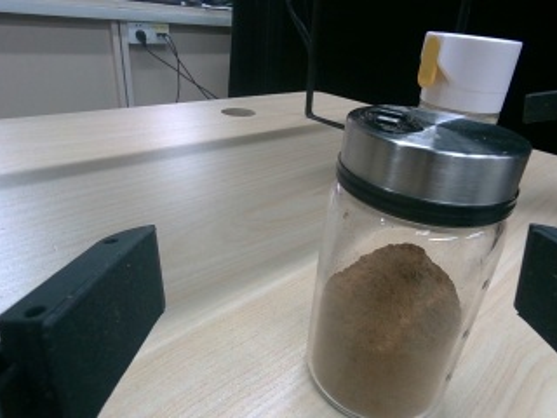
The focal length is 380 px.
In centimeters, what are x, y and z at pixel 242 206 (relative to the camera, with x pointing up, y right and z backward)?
(0.2, -2.8, -30.9)

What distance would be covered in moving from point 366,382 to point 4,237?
239mm

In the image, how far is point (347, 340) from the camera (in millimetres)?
139

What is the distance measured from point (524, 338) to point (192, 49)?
1.742 metres

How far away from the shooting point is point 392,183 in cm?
10.9

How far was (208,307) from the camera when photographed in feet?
0.664

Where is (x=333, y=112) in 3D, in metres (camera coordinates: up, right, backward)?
(0.160, 0.092, -0.622)

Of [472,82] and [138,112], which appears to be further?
[138,112]

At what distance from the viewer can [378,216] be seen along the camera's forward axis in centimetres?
11.5

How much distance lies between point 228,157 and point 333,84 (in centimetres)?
106.3

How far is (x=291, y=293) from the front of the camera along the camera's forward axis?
216 mm

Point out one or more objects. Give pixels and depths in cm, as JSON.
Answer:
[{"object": "steel lid", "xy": [436, 159], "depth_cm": 10.2}]

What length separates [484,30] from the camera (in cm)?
91.3

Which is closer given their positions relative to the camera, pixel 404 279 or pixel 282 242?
pixel 404 279

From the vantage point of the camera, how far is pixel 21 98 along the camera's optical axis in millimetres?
1353

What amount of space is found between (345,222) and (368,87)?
122.8 cm

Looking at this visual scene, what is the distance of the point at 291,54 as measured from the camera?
1.475 m

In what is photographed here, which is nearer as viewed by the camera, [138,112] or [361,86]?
[138,112]
